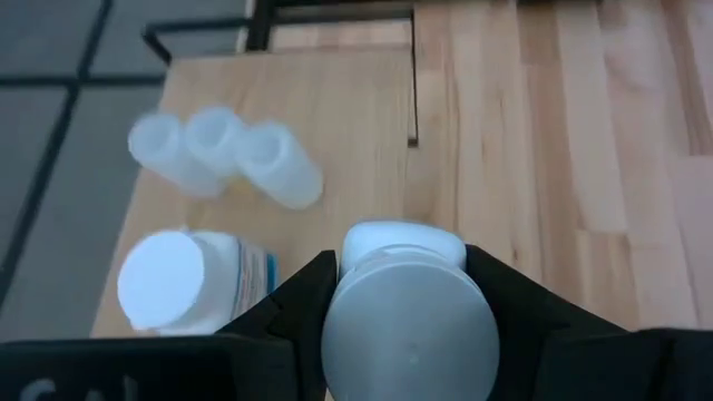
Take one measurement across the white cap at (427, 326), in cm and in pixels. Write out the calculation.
True span: about 3.7 cm
Opposite edges: (324, 326), (496, 326)
Apparent span = 496 - 324 = 172 px
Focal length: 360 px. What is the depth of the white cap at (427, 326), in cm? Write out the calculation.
Depth = focal length * true span / apparent span = 360 * 3.7 / 172 = 7.7 cm
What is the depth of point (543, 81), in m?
0.399
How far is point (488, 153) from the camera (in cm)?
38.3
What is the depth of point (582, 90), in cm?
38.9
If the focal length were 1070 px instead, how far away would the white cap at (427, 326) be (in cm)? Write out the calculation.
Depth = focal length * true span / apparent span = 1070 * 3.7 / 172 = 23.0 cm
